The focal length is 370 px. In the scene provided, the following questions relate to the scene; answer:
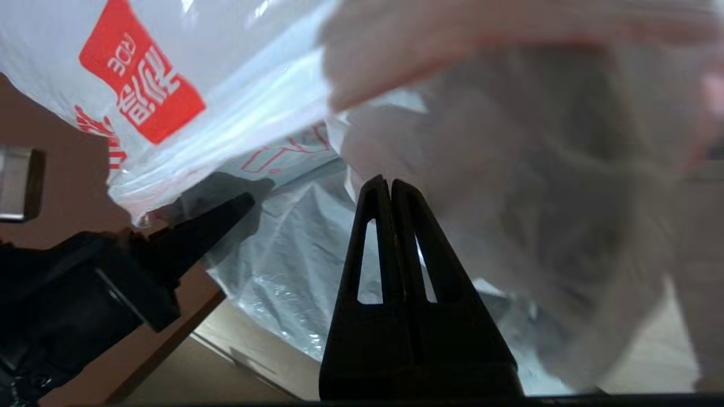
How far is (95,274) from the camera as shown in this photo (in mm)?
222

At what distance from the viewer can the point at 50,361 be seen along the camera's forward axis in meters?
0.219

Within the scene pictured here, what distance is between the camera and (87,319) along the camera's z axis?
0.223m

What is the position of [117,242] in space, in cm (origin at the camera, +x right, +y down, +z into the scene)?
(-14.9, 2.3, 22.1)

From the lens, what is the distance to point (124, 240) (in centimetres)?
22.5

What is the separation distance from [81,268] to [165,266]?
4.7 cm

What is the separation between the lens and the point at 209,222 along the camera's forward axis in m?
0.257

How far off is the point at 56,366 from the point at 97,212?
41.6cm

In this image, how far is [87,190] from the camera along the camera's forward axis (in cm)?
54.8

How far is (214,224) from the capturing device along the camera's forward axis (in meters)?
0.258

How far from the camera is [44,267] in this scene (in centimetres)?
22.6

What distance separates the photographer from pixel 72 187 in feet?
1.747

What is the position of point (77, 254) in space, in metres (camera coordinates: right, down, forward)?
(-0.178, 0.031, 0.228)

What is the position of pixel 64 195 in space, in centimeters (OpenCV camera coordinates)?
(-42.9, -1.4, 52.5)
